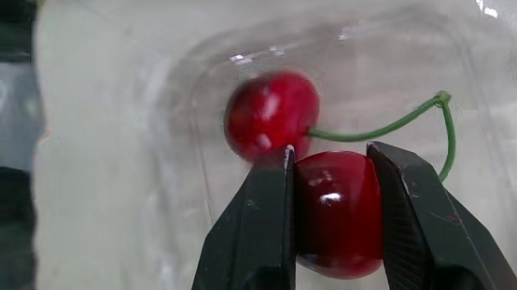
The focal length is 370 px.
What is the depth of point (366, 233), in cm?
8.2
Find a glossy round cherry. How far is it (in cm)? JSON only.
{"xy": [337, 186], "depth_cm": 8.4}
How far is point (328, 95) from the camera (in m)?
0.134
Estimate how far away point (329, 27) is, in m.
0.137
